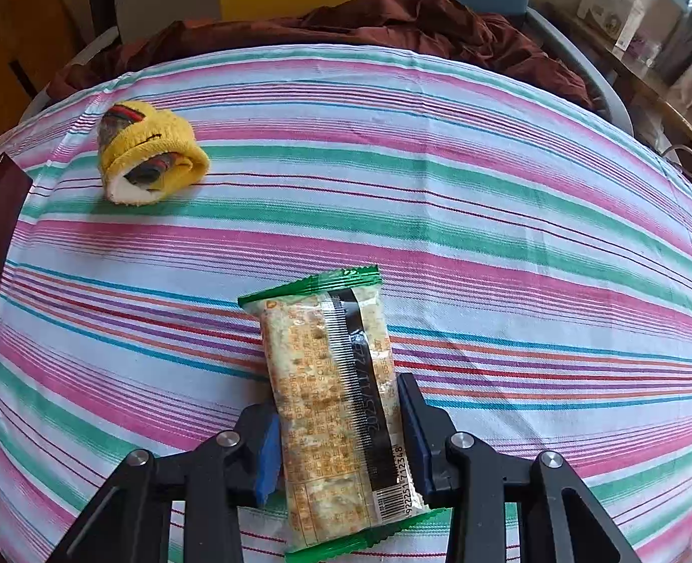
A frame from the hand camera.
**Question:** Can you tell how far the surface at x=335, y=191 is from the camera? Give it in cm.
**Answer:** Roughly 16.1 centimetres

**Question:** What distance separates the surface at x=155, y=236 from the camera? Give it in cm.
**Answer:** Roughly 14.9 centimetres

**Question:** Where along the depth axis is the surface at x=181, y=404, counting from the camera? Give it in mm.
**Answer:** Roughly 116 millimetres

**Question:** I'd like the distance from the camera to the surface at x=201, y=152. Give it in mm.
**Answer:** Roughly 150 millimetres

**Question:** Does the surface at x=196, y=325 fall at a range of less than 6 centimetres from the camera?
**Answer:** No

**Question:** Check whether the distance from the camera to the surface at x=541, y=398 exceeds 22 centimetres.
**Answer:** No

